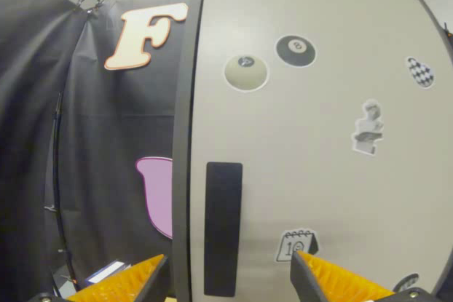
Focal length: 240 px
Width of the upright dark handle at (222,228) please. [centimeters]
3.3 cm
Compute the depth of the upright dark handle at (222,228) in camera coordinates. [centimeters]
21.4 cm
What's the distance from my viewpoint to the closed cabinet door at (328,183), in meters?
0.209 m
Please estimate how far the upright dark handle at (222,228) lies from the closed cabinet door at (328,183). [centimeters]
11.0 cm
